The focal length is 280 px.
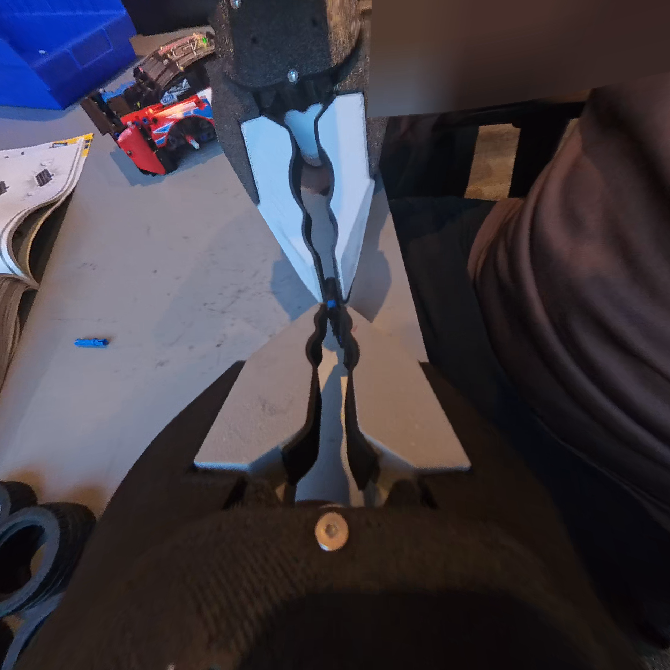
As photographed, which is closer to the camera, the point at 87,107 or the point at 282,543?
the point at 282,543

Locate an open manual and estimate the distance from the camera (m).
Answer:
[36, 188], 0.318 m

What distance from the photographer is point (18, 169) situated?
1.123 ft

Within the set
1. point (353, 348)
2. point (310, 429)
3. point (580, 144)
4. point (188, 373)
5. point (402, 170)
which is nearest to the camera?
point (310, 429)

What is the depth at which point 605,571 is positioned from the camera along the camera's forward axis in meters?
0.200

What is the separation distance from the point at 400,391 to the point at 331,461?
98 millimetres

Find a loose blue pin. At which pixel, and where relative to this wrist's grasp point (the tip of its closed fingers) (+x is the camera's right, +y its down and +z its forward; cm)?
(90, 342), offset (-18.0, 2.1, 5.5)

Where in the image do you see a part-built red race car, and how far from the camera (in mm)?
(159, 134), 287 mm

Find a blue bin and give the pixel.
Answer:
(54, 47)

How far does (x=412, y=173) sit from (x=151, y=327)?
88.1cm

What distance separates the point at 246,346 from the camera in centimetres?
20.2

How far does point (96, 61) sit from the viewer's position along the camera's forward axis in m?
0.426

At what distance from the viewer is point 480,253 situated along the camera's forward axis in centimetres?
32.9

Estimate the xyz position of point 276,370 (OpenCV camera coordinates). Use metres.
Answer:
(-0.019, 0.011, 0.091)

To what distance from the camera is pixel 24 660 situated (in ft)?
0.131

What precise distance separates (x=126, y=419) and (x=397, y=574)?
201 mm

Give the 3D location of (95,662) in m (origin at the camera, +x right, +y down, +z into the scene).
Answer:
(-0.032, 0.043, 0.037)

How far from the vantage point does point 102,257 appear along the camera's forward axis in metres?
0.258

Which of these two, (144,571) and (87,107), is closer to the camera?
(144,571)

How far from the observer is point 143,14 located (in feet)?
1.747

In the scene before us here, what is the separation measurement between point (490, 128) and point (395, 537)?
6.493 feet

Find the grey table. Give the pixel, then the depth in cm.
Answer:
(163, 290), 23.4 cm
